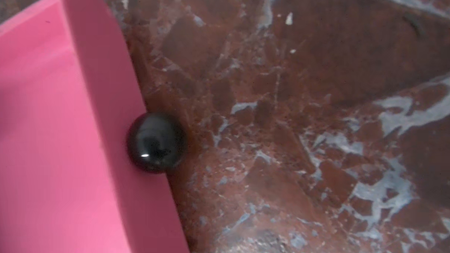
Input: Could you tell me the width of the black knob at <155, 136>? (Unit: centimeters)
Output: Close to 2.9 cm.
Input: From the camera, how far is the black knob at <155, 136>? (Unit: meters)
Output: That's 0.119 m.
